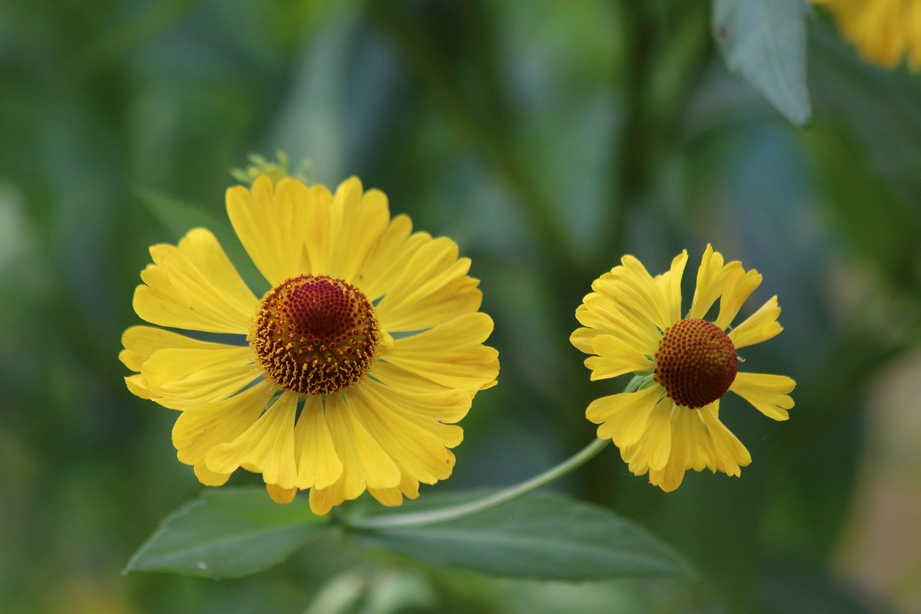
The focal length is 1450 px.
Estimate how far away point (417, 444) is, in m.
0.188
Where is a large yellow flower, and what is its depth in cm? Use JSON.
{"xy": [313, 345], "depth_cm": 20.6}
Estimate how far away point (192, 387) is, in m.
0.192
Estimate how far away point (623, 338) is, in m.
0.180
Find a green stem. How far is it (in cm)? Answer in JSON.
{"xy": [483, 502], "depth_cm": 19.7}
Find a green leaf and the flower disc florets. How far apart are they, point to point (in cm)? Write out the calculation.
Green leaf: at (532, 542), depth ≈ 21.0 cm
Flower disc florets: at (315, 335), depth ≈ 20.4 cm
Offset in the image plane ≈ 4.3 cm
Depth offset = 21.0 − 20.4 = 0.6 cm
Straight-line distance = √(offset in the image plane² + depth offset²) = √(4.3² + 0.6²) = 4.3 cm
